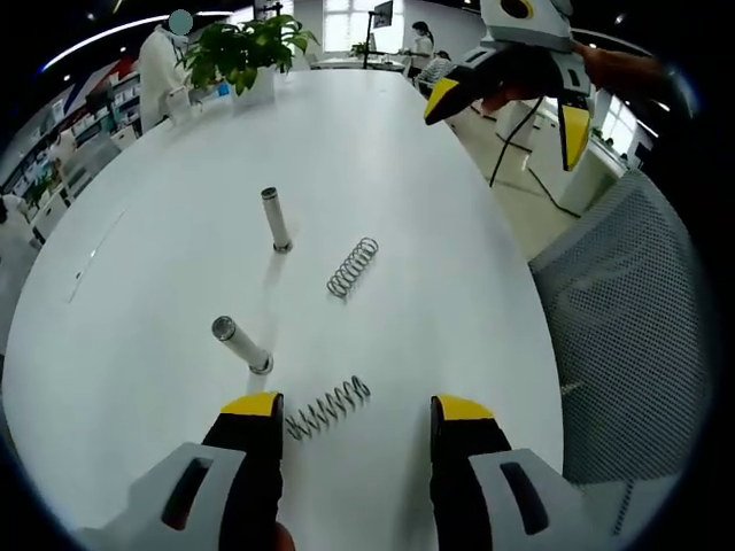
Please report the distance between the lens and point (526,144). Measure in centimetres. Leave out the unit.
242.3
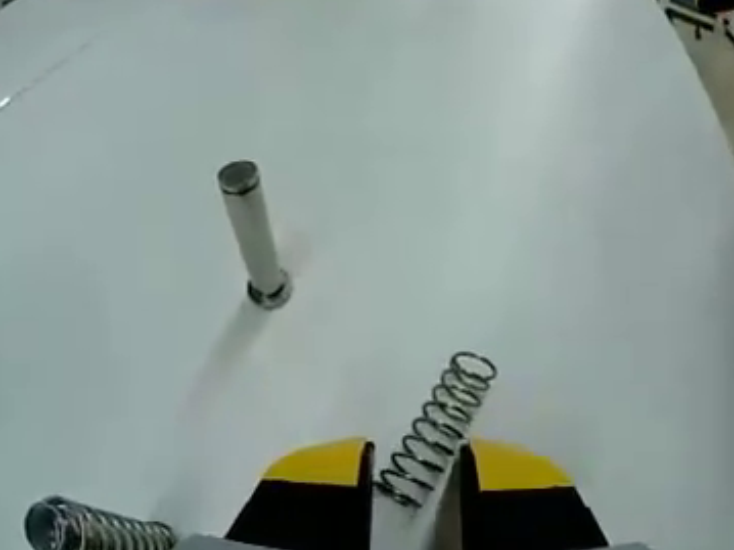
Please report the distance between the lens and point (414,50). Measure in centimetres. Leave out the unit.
28.0
